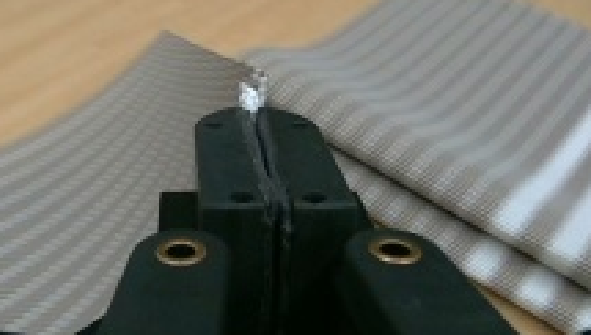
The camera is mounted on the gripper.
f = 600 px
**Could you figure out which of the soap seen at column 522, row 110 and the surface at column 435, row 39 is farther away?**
not in frame

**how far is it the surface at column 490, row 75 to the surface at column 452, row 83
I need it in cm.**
2.7

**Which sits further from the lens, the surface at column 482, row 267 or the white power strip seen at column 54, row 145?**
no white power strip in this image

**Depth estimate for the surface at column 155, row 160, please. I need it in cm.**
30.9

